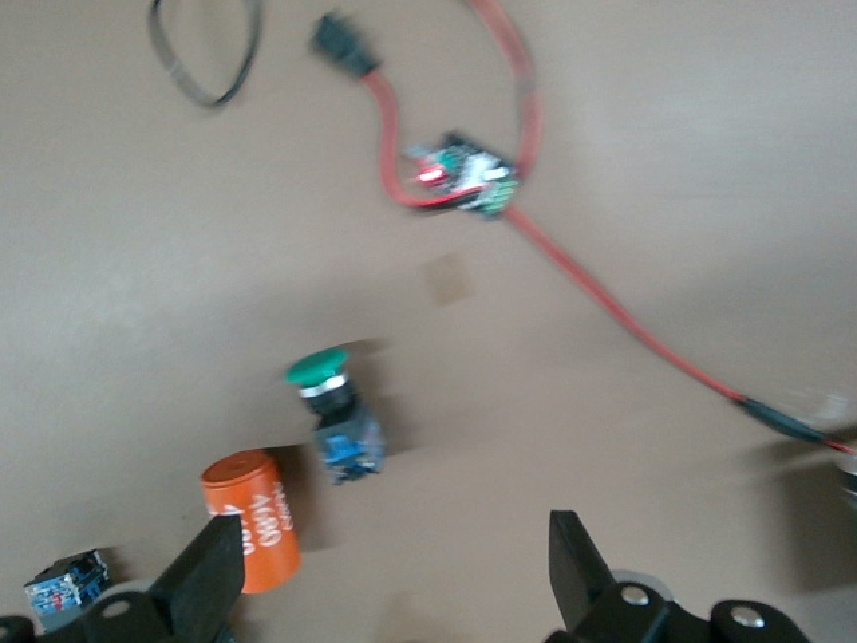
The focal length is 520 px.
Which of the green-capped button at 331,405 or the orange cylinder at 253,520 survives longer if the picture is cropped upward from its bottom?
A. the orange cylinder
B. the green-capped button
Answer: B.
Suppose the green-capped button at 331,405 is slid to the left in the camera's view while the gripper stays still. Relative to the gripper, is the green-capped button at 331,405 moving toward it or away from it?
A. toward it
B. away from it
Answer: B.
In a selfie-style mirrored version of this photo, is the orange cylinder at 253,520 on the left side?
A. yes
B. no
Answer: B.
